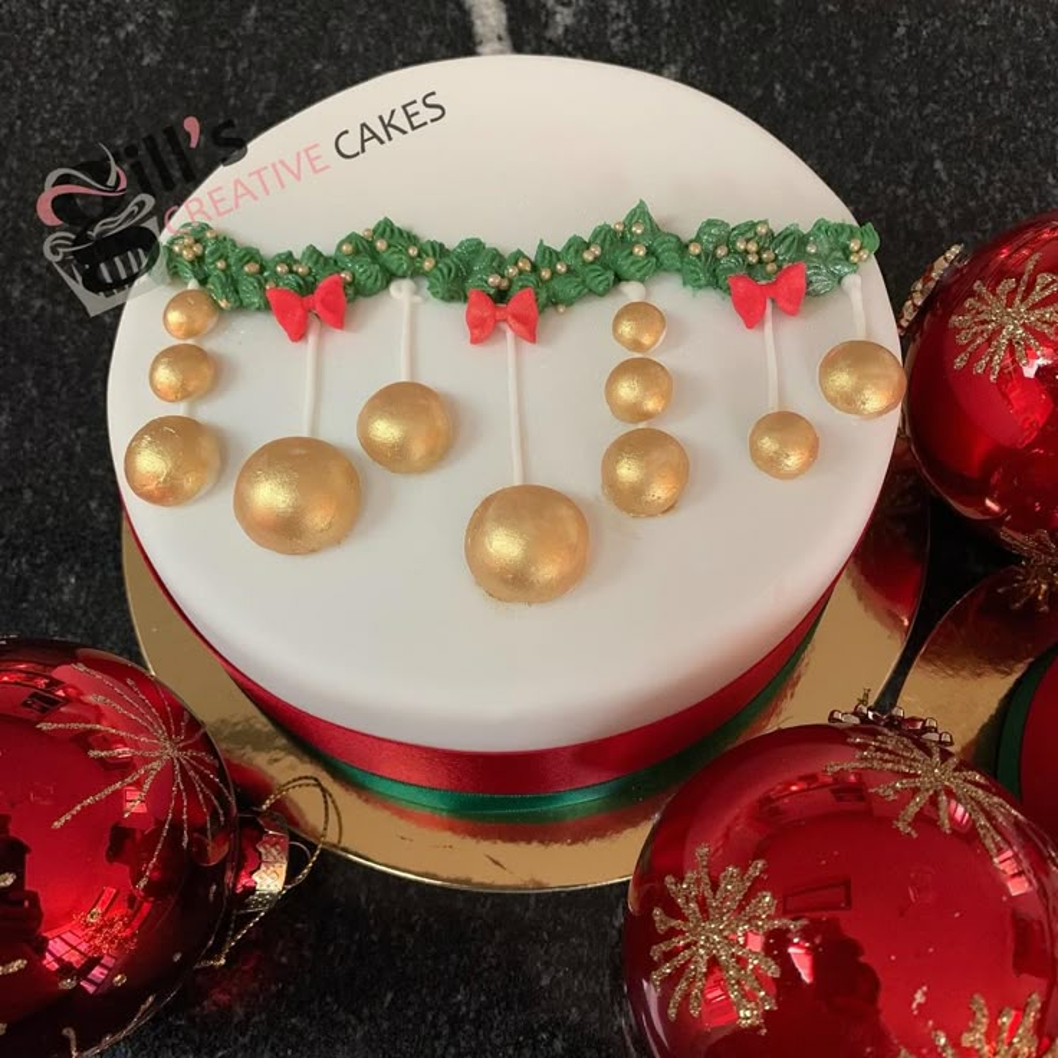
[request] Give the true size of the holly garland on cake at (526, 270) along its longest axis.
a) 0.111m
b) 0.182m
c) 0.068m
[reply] b
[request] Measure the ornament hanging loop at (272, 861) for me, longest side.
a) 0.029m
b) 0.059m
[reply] b
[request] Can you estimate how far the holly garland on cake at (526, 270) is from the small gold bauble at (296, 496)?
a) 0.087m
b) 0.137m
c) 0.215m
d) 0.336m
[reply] a
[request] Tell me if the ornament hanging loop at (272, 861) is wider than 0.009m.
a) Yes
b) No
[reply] a
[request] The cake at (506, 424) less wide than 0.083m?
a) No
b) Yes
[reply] a
